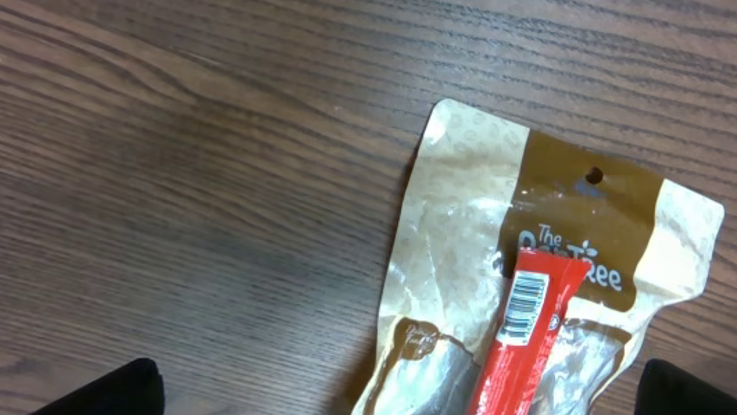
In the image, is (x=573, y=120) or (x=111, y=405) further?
(x=573, y=120)

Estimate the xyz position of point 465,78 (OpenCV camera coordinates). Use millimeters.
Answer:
(42, -55, 193)

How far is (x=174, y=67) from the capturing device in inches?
7.46

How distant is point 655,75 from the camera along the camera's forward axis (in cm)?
19.3

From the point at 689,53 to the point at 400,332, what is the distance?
180mm

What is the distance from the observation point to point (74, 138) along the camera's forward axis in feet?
0.646

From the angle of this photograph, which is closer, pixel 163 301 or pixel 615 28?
pixel 615 28

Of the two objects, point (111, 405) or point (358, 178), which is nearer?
point (111, 405)

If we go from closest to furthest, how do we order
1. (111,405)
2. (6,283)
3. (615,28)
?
(111,405) → (615,28) → (6,283)

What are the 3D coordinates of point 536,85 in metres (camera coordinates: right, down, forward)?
(0.073, -0.053, 0.194)

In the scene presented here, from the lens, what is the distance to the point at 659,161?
20.4 centimetres

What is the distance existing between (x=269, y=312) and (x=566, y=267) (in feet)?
0.457

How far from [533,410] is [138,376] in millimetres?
192

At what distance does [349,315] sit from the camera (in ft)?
0.732

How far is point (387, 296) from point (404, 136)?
76mm

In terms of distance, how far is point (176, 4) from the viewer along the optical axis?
18.3 centimetres

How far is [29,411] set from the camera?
0.236 metres

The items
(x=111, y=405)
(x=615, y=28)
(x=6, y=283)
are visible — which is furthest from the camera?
(x=6, y=283)

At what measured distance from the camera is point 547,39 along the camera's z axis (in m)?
0.189

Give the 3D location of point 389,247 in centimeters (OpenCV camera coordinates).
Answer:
(1.0, 1.9, 21.3)

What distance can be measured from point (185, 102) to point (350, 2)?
80 mm

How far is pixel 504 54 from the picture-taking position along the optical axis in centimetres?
19.0

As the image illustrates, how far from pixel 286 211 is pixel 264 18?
8.1 cm
